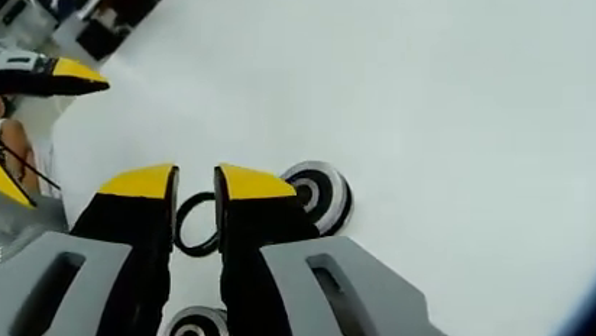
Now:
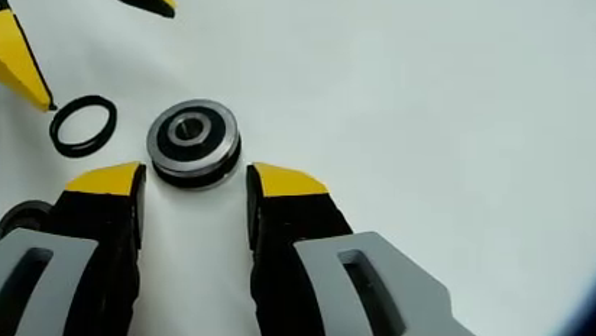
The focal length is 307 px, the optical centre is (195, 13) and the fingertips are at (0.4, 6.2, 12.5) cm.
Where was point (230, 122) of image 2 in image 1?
[333, 175]
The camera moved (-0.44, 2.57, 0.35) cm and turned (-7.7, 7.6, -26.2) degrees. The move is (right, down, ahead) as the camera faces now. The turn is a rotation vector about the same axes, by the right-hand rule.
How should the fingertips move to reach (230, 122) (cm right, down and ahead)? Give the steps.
Same point in image 1: (333, 175)
Lens distortion: too large to triangulate
Depth by eye ≈ 13.1 cm
Right of the camera ≈ 1.6 cm
Down from the camera ≈ 4.9 cm
From the fingertips = (right, down, depth) − fingertips = (1.6, 4.9, 13.1) − (0.4, 6.2, 12.5) = (1.2, -1.3, 0.6) cm
Would the fingertips close on that exact spot? maybe
